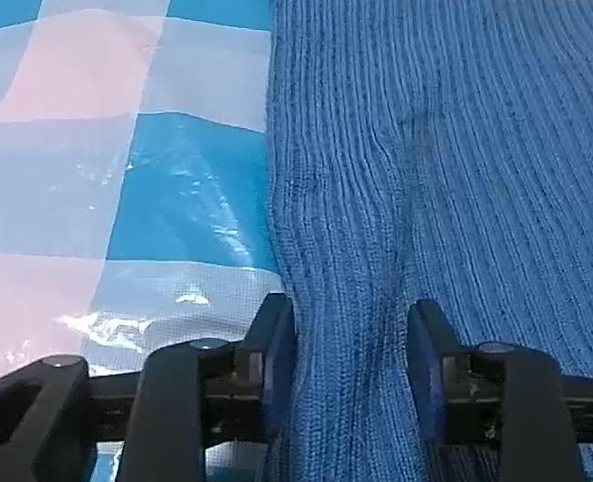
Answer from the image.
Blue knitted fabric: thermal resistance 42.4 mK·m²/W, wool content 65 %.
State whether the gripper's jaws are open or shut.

Open

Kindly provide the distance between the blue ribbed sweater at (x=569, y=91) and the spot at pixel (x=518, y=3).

5.9 cm.

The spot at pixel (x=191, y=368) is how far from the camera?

9.9 cm.

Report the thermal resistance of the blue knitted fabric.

42.4 mK·m²/W

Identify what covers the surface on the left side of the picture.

It is a shiny, plastic-looking checkered covering in blue, white and pink.

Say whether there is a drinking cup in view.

No, there isn't.

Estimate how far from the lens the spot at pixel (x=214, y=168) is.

20.5 cm.

